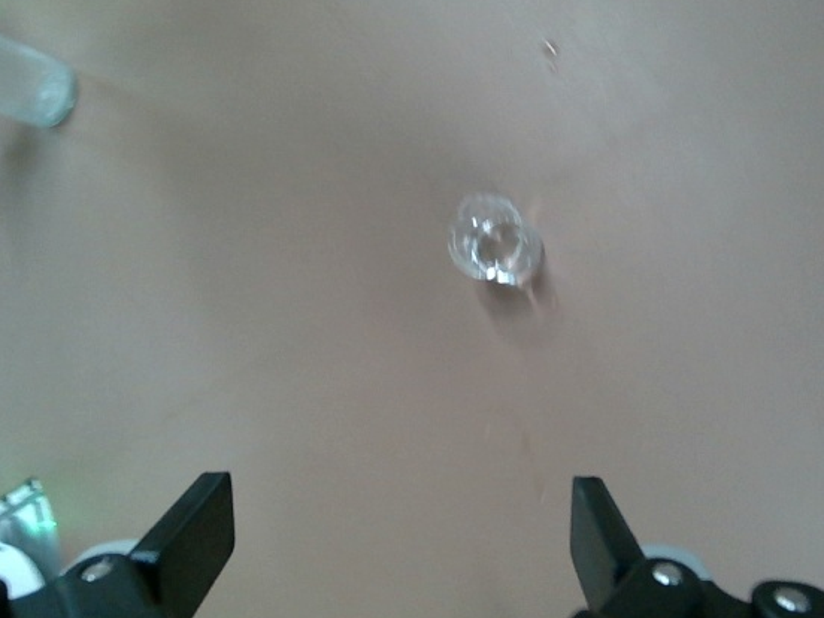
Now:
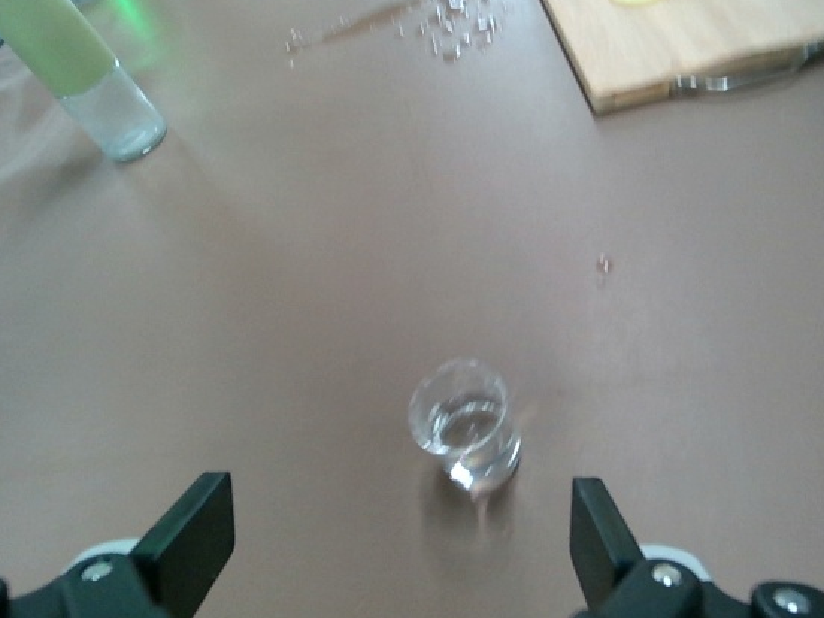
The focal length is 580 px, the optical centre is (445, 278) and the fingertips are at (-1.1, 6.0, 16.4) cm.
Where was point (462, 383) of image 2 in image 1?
[478, 211]
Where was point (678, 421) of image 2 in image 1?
[654, 167]
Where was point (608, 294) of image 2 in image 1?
[562, 75]
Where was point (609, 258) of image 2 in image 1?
[552, 40]
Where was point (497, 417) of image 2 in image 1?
[516, 224]
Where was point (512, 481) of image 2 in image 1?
[544, 264]
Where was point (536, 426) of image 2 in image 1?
[545, 214]
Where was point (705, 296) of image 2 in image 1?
[646, 43]
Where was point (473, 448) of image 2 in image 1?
[512, 261]
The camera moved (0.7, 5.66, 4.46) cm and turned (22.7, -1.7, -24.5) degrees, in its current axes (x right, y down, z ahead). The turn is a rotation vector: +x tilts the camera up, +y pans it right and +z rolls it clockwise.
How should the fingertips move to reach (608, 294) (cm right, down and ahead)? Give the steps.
Match in image 1: (562, 75)
Lens distortion: small
Corrected for the turn = (562, 75) rotated by (-22.7, 1.7, 24.5) degrees = (599, 373)
Parallax in y = 373 − 294 = 79 px
Pixels from centre = 373 − 278 = 95 px
Depth = (focal length × move down − pixels from centre × move ahead) / parallax = (580 × 5.66 − 95 × 4.46) / 79 = (3282.8 − 423.7) / 79 = 2859.1 / 79 = 36.2 cm
Right of the camera = (x − centre x) × depth / focal length = (608 − 445) × 36.2 / 580 = 10.2 cm
Down from the camera = (y − centre y) × depth / focal length = (294 − 278) × 36.2 / 580 = 1.0 cm
Offset = (right, down, depth) − fingertips = (10.2, 1.0, 36.2) − (-1.1, 6.0, 16.4) = (11.3, -5.0, 19.8) cm
Between the fingers? no
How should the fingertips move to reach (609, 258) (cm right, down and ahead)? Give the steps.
Match in image 1: (552, 40)
Lens distortion: small
Corrected for the turn = (552, 40) rotated by (-22.7, 1.7, 24.5) degrees = (600, 339)
Parallax in y = 339 − 258 = 81 px
Pixels from centre = 339 − 278 = 61 px
Depth = (focal length × move down − pixels from centre × move ahead) / parallax = (580 × 5.66 − 61 × 4.46) / 81 = (3282.8 − 272.06) / 81 = 3010.74 / 81 = 37.2 cm
Right of the camera = (x − centre x) × depth / focal length = (609 − 445) × 37.2 / 580 = 10.5 cm
Down from the camera = (y − centre y) × depth / focal length = (258 − 278) × 37.2 / 580 = -1.3 cm
Offset = (right, down, depth) − fingertips = (10.5, -1.3, 37.2) − (-1.1, 6.0, 16.4) = (11.6, -7.3, 20.8) cm
Between the fingers? no
